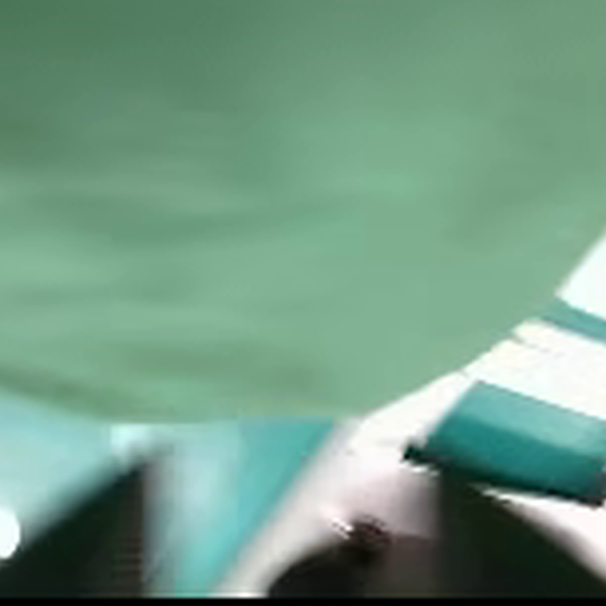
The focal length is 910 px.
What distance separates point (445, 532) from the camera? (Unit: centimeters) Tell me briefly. It's 15 cm away.
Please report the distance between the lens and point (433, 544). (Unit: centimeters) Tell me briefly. Estimated at 16 cm.
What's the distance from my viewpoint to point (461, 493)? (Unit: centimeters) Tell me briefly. Roughly 17 cm from the viewpoint.
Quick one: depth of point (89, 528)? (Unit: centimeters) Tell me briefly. The depth is 15 cm.
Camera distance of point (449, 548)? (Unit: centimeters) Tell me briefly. Close to 15 cm.
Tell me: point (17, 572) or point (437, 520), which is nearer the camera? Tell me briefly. Point (17, 572) is nearer the lens.
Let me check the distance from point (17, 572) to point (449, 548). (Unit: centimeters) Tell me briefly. The distance is about 7 cm.
